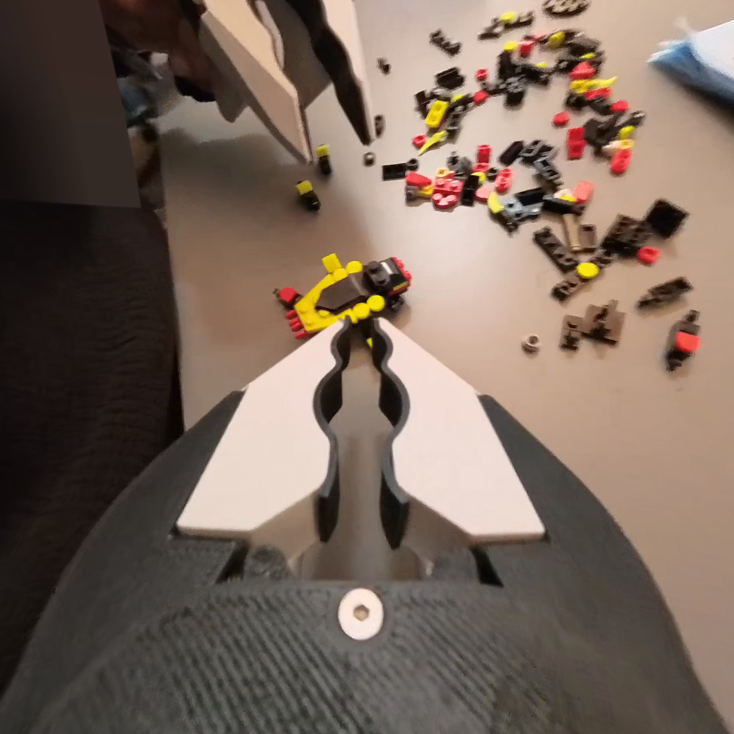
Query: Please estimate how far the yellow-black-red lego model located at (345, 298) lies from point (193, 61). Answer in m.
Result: 0.160 metres
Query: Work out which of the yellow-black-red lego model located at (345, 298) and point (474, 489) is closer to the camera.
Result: point (474, 489)
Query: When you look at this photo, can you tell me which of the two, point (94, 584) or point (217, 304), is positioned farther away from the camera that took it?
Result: point (217, 304)
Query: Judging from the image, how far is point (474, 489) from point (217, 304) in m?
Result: 0.194 metres
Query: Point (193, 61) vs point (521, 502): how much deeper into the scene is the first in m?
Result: 0.130 metres
